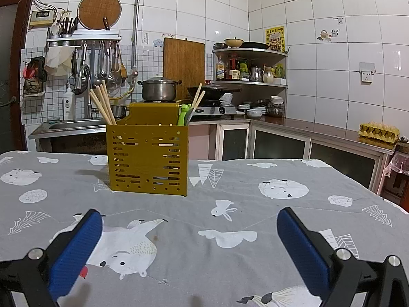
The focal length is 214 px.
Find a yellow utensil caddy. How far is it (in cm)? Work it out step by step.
Pixel: (147, 158)
Endpoints: (107, 149), (188, 149)
Size in the image = 188 - 107 = 81 px
Real size ≈ 15.1 cm
Depth = focal length · real size / size in the image = 214 · 15.1 / 81 = 39.9 cm
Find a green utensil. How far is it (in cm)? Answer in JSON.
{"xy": [182, 114], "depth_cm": 42.6}
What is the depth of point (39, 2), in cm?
108.7
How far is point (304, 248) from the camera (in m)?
0.071
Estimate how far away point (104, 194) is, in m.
0.372
